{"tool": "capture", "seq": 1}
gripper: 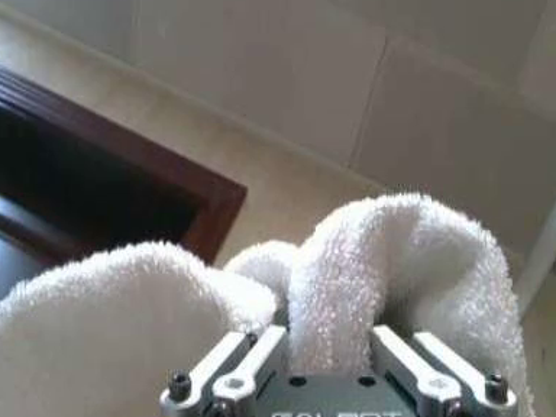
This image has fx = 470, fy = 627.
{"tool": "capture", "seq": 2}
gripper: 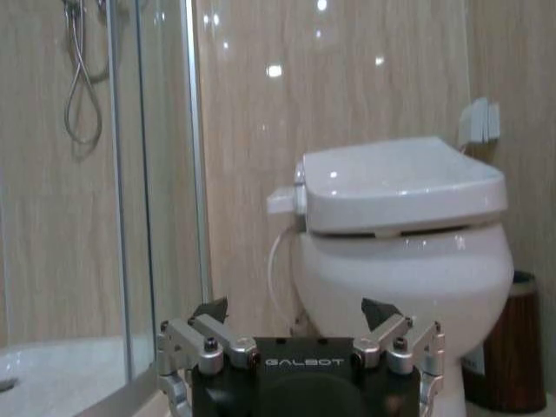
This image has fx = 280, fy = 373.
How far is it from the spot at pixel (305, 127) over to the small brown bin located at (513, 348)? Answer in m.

0.85

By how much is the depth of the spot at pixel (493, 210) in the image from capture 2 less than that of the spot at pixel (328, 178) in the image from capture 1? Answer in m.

0.75

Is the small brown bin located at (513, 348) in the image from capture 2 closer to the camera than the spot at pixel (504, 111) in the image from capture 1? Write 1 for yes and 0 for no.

1

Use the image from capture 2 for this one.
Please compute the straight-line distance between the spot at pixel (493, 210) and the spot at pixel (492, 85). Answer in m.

0.79

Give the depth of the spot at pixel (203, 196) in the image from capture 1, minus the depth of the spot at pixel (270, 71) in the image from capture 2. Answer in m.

-0.20

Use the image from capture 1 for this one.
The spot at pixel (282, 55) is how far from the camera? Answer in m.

1.13

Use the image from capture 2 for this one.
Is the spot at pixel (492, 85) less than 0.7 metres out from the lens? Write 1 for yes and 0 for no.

0

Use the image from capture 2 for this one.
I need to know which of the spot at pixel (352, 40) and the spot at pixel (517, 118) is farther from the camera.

spot at pixel (352, 40)

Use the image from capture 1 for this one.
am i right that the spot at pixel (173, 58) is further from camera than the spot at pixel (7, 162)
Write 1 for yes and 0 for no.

1

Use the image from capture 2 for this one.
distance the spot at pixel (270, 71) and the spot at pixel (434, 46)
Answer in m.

0.67

